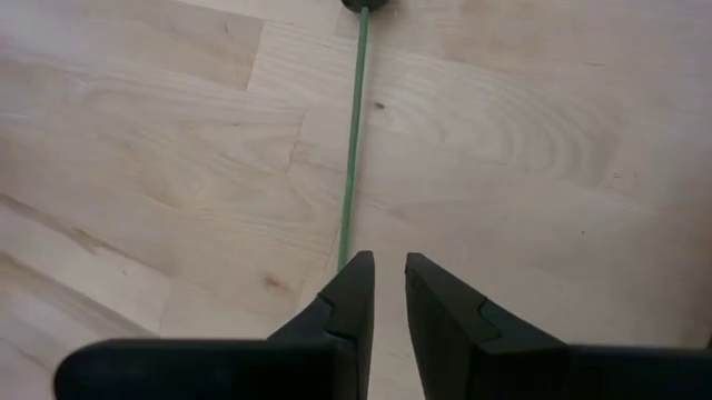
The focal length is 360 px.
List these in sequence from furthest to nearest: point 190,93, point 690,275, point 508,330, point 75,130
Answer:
point 75,130 > point 190,93 > point 690,275 > point 508,330

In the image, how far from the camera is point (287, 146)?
231 millimetres

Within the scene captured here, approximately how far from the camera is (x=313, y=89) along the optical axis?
8.90 inches

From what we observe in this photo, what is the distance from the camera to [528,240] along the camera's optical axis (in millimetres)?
193

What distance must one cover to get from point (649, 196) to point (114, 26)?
1.205 ft

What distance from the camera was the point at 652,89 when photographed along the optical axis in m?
0.177

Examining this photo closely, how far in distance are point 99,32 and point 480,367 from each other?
34.6cm

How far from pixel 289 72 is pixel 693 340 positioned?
262mm

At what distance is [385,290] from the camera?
0.215m

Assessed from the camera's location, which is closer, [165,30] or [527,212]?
[527,212]

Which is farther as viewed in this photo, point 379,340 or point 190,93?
point 190,93

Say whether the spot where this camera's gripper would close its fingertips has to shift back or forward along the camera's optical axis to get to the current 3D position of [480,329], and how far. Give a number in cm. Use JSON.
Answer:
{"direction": "back", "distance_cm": 4.7}

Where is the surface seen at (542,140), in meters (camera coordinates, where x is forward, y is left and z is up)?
(0.191, -0.099, 0.033)

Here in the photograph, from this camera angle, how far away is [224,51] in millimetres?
244

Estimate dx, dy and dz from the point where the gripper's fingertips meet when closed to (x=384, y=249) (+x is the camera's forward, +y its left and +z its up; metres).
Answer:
(0.106, -0.006, -0.009)

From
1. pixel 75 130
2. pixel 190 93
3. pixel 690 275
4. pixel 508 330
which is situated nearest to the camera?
pixel 508 330

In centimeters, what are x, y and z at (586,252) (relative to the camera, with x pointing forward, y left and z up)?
(18.6, -12.0, -2.6)

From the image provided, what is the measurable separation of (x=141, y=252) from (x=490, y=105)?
25.9 cm

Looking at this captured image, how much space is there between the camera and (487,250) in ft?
0.653

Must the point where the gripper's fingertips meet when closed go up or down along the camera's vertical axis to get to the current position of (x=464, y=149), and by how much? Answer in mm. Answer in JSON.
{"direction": "up", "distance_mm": 48}

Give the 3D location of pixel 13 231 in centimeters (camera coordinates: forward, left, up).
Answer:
(30.2, 29.1, -2.5)

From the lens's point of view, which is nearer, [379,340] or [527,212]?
[527,212]

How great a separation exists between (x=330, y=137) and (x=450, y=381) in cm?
17.5

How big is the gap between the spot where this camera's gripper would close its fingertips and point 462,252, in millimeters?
106

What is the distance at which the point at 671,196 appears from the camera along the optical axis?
0.175m

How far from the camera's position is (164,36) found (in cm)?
25.8
